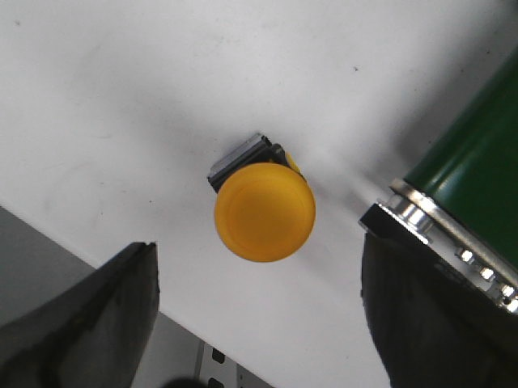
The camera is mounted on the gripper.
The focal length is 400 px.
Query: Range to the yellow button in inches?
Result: 6
